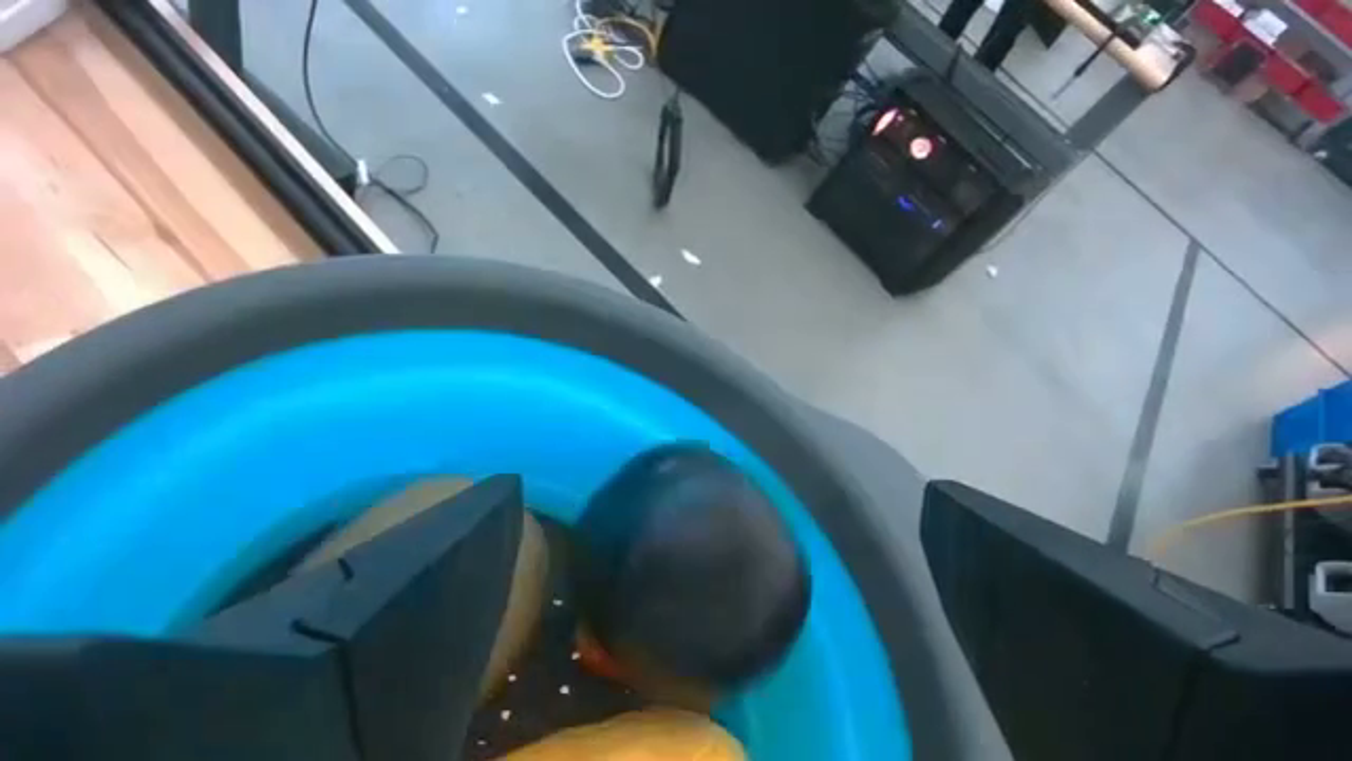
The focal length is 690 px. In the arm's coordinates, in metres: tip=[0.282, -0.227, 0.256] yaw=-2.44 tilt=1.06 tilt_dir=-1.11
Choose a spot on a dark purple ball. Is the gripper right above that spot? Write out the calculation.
Dark purple ball: pixel (687, 554)
Spot straight below the gripper: (621, 606)
Offset right in the image ~ 0.012 m
Offset up in the image ~ 0.011 m
Image right, in the arm's axes = (cos(yaw), sin(yaw)) = (cos(-2.44), sin(-2.44)) = (-0.764, -0.645)
Image up, in the arm's axes = (-sin(yaw), cos(yaw)) = (0.645, -0.764)
Move = offset right * image right + offset up * image up = 0.012 * (-0.764, -0.645) + 0.011 * (0.645, -0.764) = (-0.002, -0.016) m
Target = tip + move = (0.282, -0.227) + (-0.002, -0.016) = (0.280, -0.243) m
Distance to move = sqrt((-0.002)**2 + (-0.016)**2) = 0.016 m
Lined up (within 0.02 m)? 0.016 < 0.02, so yes
